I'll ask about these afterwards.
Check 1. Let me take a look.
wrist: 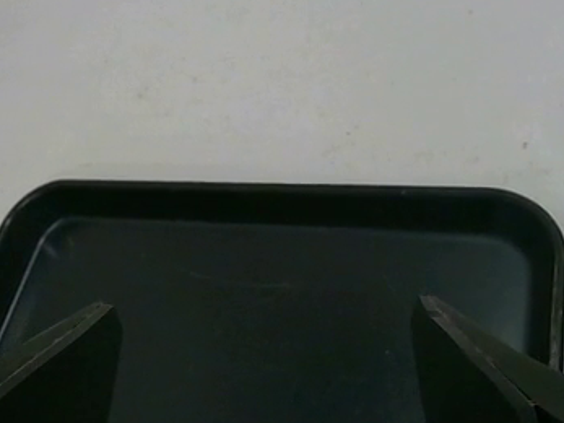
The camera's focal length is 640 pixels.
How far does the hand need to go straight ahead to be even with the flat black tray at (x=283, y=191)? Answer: roughly 0.167 metres
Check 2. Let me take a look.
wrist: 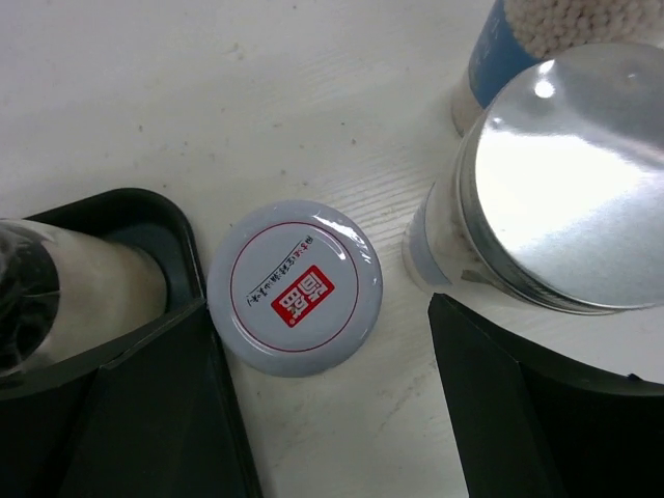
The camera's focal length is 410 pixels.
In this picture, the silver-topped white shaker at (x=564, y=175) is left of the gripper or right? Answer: right
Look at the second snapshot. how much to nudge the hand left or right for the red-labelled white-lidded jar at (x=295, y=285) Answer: left: 0.008 metres
